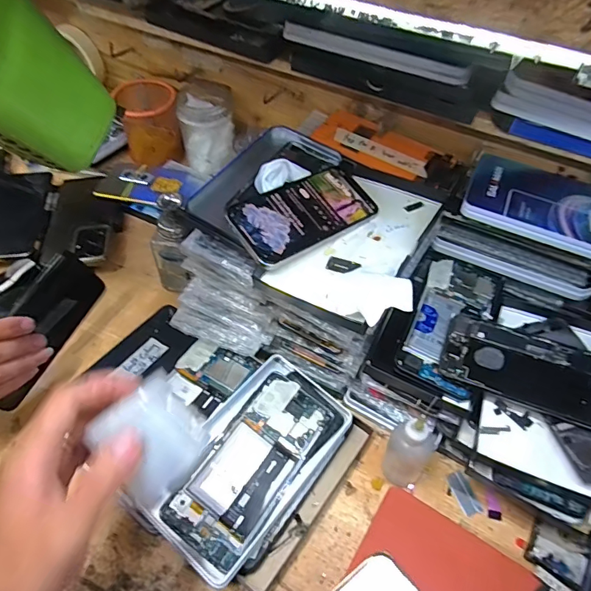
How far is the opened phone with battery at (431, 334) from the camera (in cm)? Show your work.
Edges: (467, 265), (436, 387)
Real size across the view ≈ 12.8 cm
Apparent size = √((467 − 436)² + (387 − 265)²) = 126 px
Focal length ≈ 450 px
Depth = focal length × real size ÷ apparent size = 450 × 12.8 ÷ 126 = 45.7 cm
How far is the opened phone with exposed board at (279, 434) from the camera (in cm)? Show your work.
Edges: (316, 386), (190, 546)
Real size across the view ≈ 17.7 cm
Apparent size = √((316 − 190)² + (546 − 386)²) = 204 px
Depth = focal length × real size ÷ apparent size = 450 × 17.7 ÷ 204 = 39.0 cm
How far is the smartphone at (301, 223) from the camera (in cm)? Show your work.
Edges: (241, 241), (358, 183)
Real size across the view ≈ 12.6 cm
Apparent size = √((358 − 241)² + (241 − 183)²) = 131 px
Depth = focal length × real size ÷ apparent size = 450 × 12.6 ÷ 131 = 43.3 cm
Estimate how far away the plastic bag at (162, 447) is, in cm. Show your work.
Edges: (115, 402), (181, 486)
Real size across the view ≈ 6.4 cm
Apparent size = √((181 − 115)² + (486 − 402)²) = 107 px
Depth = focal length × real size ÷ apparent size = 450 × 6.4 ÷ 107 = 26.9 cm
